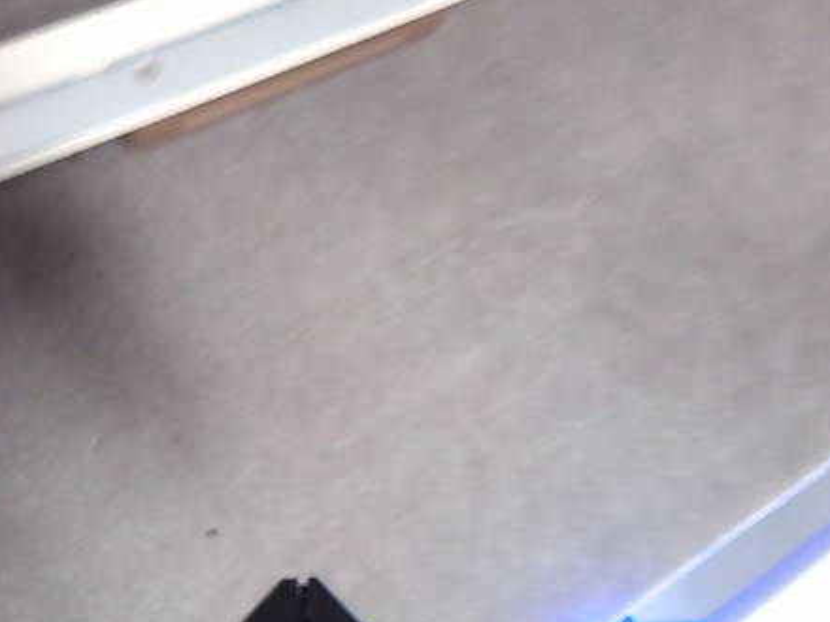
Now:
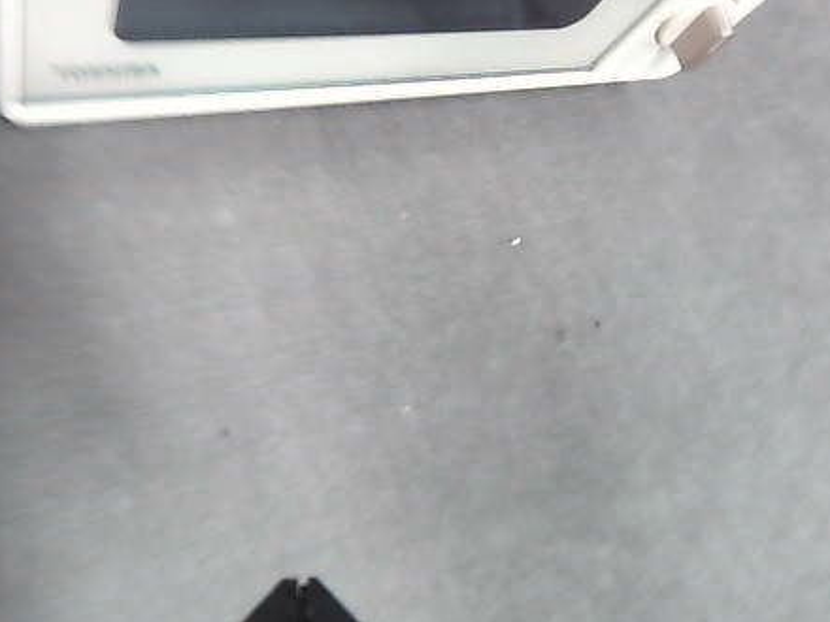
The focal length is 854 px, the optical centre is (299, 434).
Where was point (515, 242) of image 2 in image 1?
out of view
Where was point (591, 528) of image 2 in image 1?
[558, 185]
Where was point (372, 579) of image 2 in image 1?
[295, 291]
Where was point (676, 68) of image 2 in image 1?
out of view
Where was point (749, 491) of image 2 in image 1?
[754, 104]
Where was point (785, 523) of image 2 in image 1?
[805, 134]
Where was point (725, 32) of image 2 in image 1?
out of view
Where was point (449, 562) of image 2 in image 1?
[387, 256]
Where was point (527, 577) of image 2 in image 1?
[486, 256]
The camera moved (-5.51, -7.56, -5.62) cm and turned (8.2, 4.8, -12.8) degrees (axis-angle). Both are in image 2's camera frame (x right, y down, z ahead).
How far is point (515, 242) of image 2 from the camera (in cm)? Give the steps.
In image 1: out of view, so can't triangulate
Estimated depth ≈ 45.5 cm
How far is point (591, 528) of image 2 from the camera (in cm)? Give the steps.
In image 1: (558, 185)
Lens distortion: small
Without the rotation = (558, 185) rotated by (-8.2, -4.8, 12.8) degrees = (509, 368)
Parallax in y = 368 - 528 = -160 px
Pixels from centre = 368 - 434 = -66 px
Depth = (focal length × move down - pixels from centre × move ahead) / parallax = (854 × (-7.56) - (-66) × (-5.62)) / (-160) = (-6456.24 - 370.92) / (-160) = -6827.16 / (-160) = 42.7 cm
